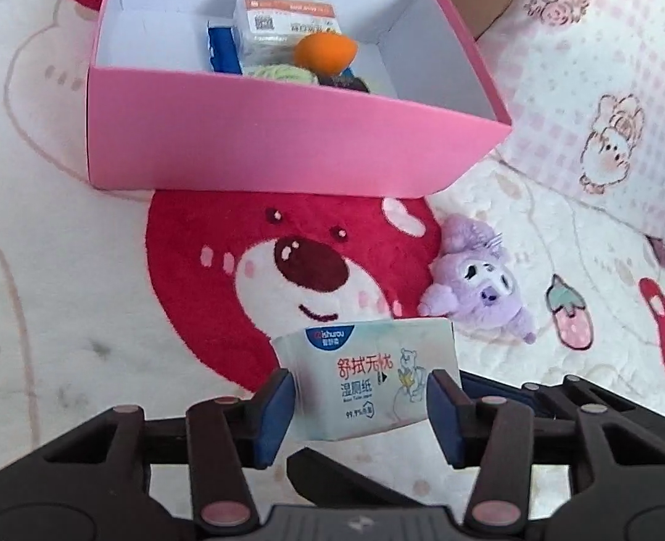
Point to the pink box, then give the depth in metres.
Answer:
[291, 138], 0.270 metres

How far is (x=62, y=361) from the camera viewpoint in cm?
21.7

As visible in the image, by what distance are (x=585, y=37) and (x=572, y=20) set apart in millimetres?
25

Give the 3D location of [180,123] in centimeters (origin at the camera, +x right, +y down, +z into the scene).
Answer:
(-8.3, -7.9, 23.4)

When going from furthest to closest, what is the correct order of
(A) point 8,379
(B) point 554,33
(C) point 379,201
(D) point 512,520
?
(B) point 554,33, (C) point 379,201, (A) point 8,379, (D) point 512,520

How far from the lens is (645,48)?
0.419 meters

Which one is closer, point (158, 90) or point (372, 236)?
point (158, 90)

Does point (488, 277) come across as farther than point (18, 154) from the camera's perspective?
Yes

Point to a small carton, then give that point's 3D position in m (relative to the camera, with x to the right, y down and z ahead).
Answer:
(286, 17), at (-0.039, -0.203, 0.334)

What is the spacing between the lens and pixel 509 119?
12.27 inches

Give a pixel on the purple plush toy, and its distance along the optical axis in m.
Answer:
(477,286), 0.336 m

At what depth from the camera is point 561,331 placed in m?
0.396

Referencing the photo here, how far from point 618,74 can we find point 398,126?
35.6cm

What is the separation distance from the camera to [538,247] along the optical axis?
1.423 ft

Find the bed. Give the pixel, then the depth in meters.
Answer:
(14, 261), 0.224 meters

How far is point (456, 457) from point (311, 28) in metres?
0.341

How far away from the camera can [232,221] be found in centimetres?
30.3

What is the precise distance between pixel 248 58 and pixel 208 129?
128 mm

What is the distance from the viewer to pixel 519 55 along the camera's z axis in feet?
1.381

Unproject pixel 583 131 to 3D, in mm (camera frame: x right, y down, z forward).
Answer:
(279, -158, 452)

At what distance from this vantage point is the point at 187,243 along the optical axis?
0.926 ft
